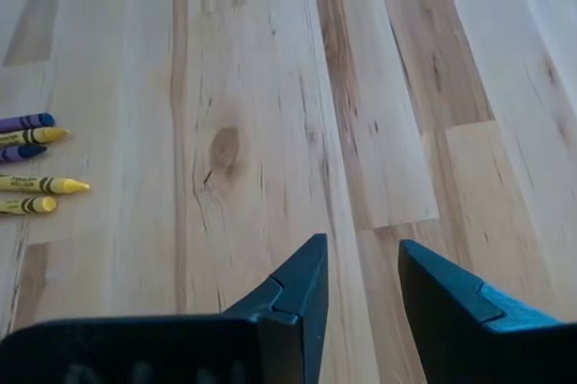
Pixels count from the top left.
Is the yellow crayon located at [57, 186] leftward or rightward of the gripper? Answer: left
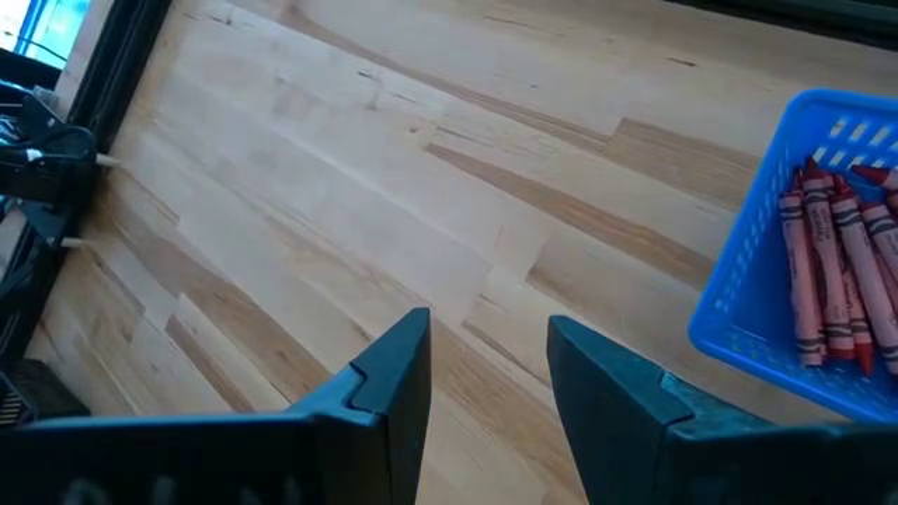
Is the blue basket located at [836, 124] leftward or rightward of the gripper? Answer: right
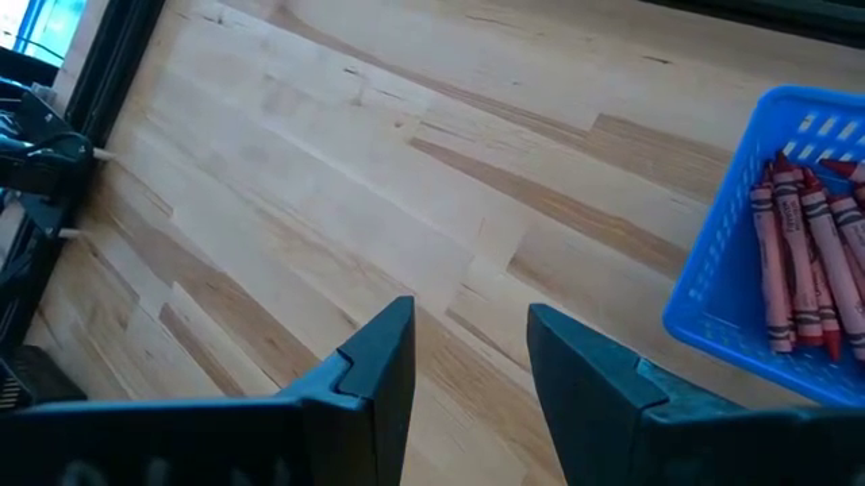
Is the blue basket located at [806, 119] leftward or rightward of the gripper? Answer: right
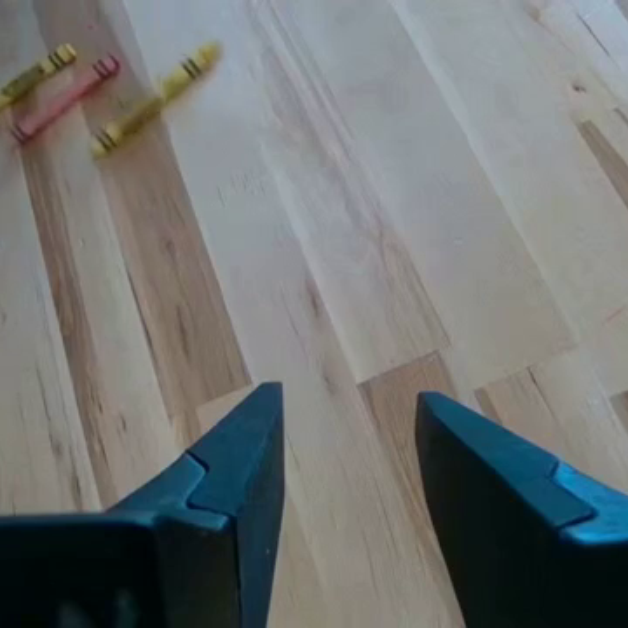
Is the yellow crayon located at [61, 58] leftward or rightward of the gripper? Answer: left
